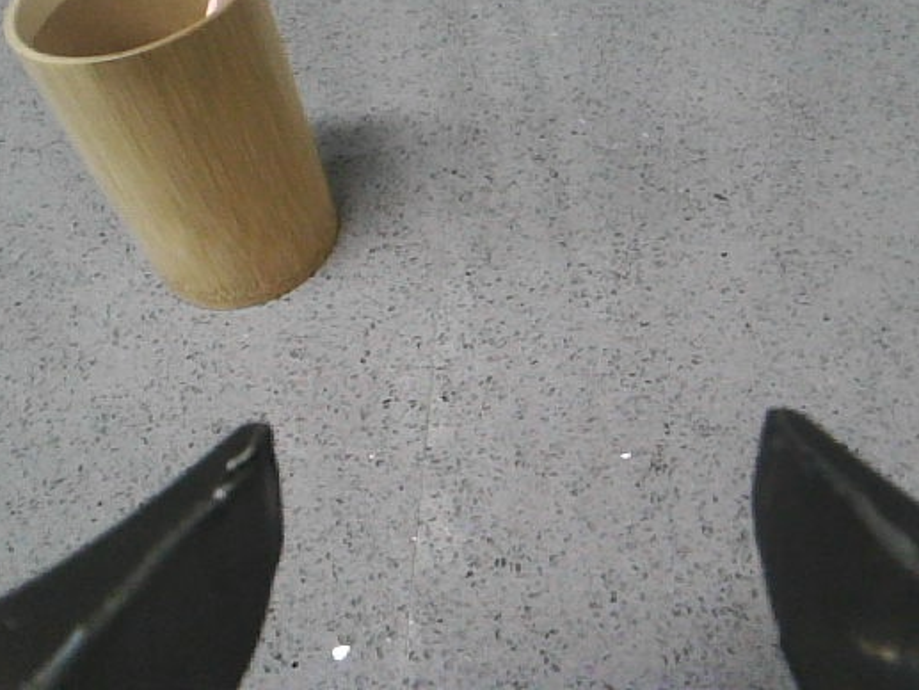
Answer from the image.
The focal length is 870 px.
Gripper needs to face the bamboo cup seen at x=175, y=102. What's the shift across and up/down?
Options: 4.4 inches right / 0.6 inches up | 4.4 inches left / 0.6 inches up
4.4 inches left / 0.6 inches up
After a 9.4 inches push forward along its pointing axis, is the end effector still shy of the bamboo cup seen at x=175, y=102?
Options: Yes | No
No
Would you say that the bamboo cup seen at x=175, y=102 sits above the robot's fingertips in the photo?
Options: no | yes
yes
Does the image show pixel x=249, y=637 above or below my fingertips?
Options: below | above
below
